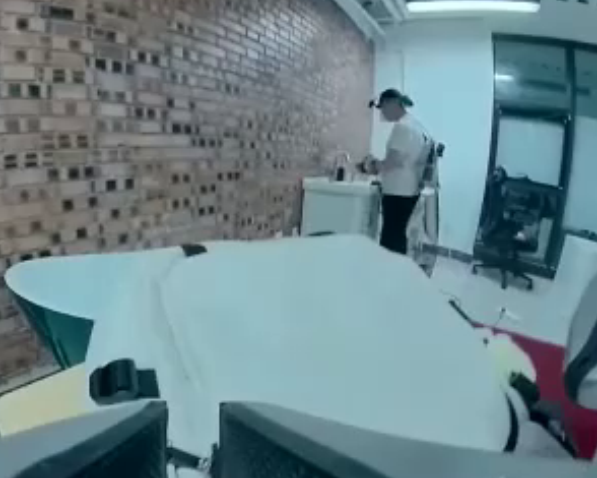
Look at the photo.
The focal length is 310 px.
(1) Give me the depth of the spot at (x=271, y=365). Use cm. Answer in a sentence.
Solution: The camera is separated from the spot at (x=271, y=365) by 23 cm.
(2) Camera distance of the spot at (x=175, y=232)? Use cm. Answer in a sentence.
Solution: The z-distance from the camera to the spot at (x=175, y=232) is 144 cm.
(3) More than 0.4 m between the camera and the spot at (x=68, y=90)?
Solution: Yes.
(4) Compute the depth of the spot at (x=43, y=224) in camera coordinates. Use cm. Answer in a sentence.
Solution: From where the picture was taken, the spot at (x=43, y=224) is about 84 cm away.
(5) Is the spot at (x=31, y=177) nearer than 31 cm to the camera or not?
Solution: No.
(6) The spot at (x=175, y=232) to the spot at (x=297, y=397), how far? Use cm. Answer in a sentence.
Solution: The spot at (x=175, y=232) and the spot at (x=297, y=397) sit about 137 cm from each other.
